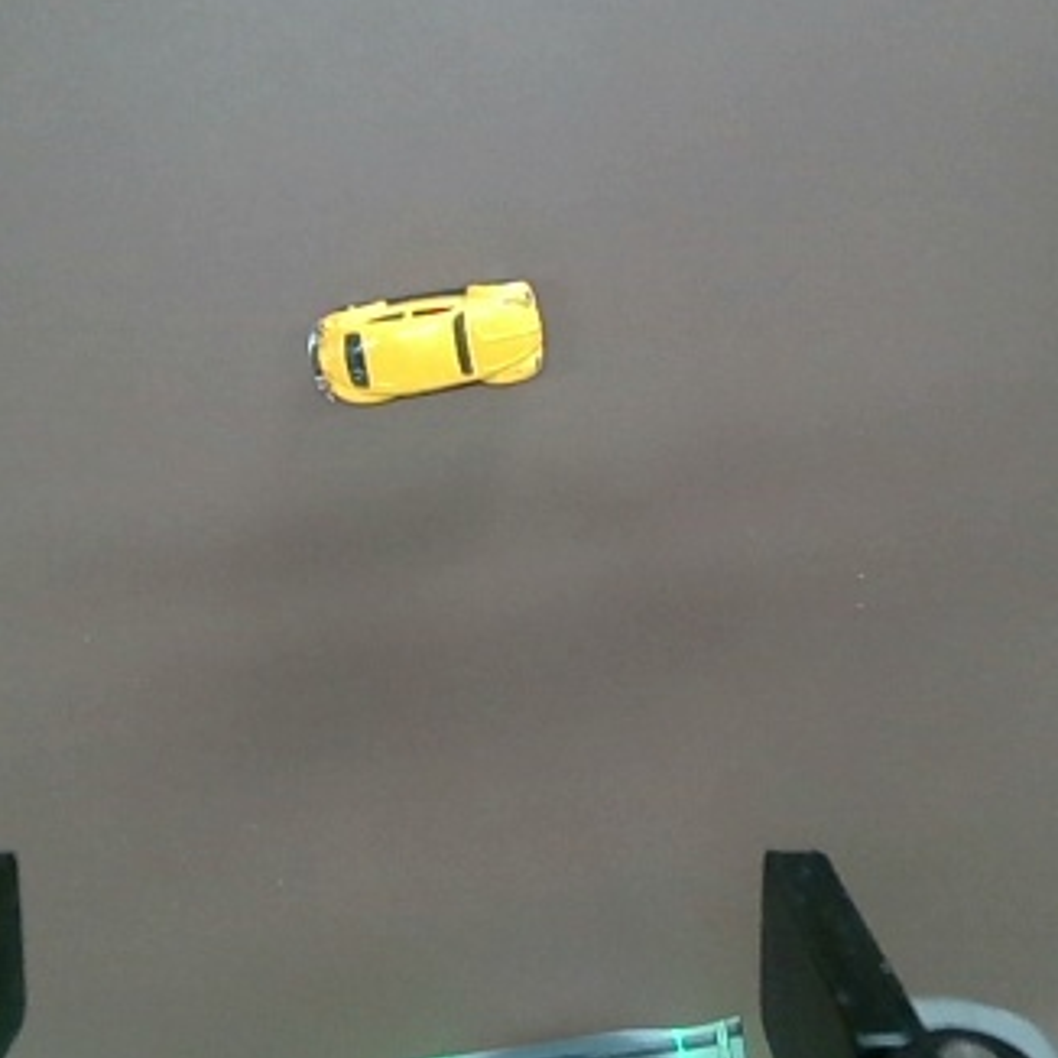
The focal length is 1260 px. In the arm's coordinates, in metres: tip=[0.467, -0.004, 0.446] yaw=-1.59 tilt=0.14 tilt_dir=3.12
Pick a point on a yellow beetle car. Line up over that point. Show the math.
Yellow beetle car: at (394, 348)
Spot straight below the gripper: (450, 327)
Error right in the image ~ -0.027 m
Error up in the image ~ -0.009 m
Image right, in the arm's axes = (cos(yaw), sin(yaw)) = (cos(-1.59), sin(-1.59)) = (-0.019, -1.000)
Image up, in the arm's axes = (-sin(yaw), cos(yaw)) = (1.000, -0.019)
Move = error right * image right + error up * image up = -0.027 * (-0.019, -1.000) + (-0.009) * (1.000, -0.019) = (-0.008, 0.027) m
Target = tip + move = (0.467, -0.004) + (-0.008, 0.027) = (0.459, 0.023) m
Length of the move = sqrt((-0.008)**2 + 0.027**2) = 0.028 m
Lined up before the move (within 0.02 m)? 0.028 >= 0.02, so no
